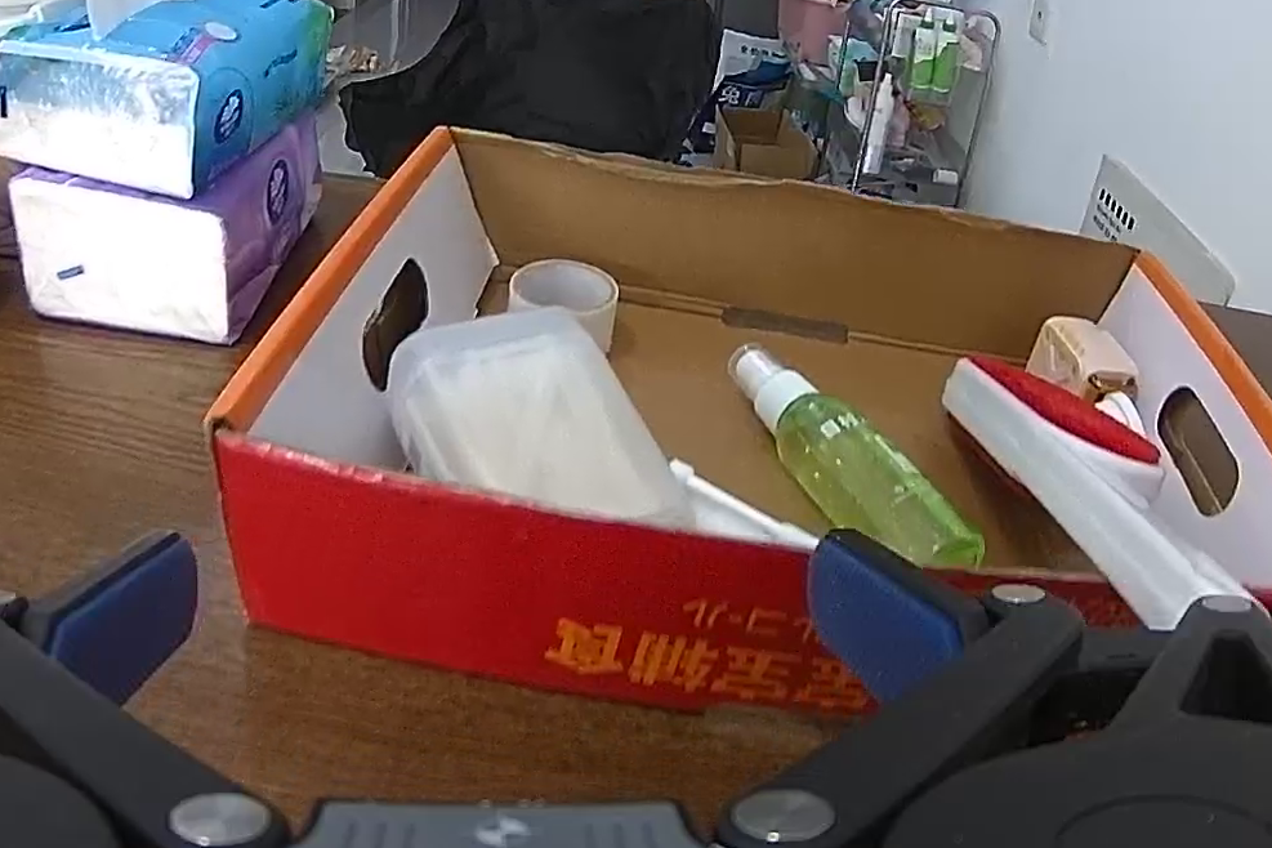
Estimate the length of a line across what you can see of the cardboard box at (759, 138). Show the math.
Real size: about 22.2 cm
Edge pixels: (716, 135), (812, 142)
Size in the image = sqrt((812 - 716)^2 + (142 - 135)^2) = 96 px
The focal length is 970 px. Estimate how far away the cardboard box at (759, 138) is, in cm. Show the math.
Distance from the camera = focal length * real size / size in the image = 970 * 22.2 / 96 = 224.3 cm
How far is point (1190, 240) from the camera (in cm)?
99.4
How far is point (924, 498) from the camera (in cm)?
26.8
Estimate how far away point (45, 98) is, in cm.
33.5
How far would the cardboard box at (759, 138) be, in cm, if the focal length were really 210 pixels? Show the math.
Distance from the camera = focal length * real size / size in the image = 210 * 22.2 / 96 = 48.6 cm
